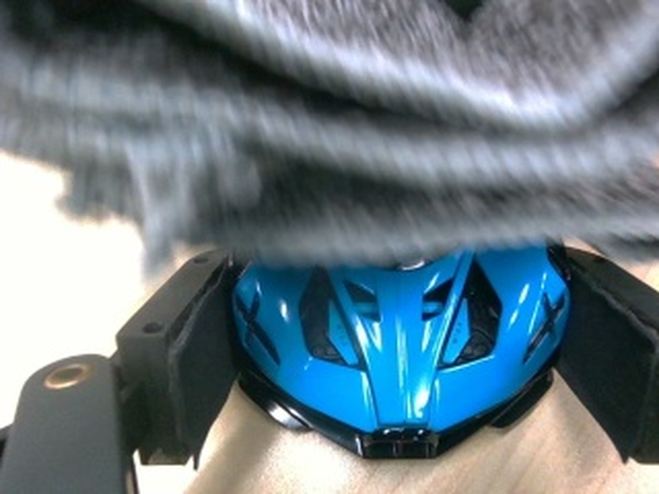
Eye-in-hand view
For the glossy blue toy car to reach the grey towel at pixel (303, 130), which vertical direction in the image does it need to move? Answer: up
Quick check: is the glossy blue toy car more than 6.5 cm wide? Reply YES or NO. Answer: NO
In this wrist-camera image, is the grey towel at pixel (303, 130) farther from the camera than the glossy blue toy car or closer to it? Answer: closer
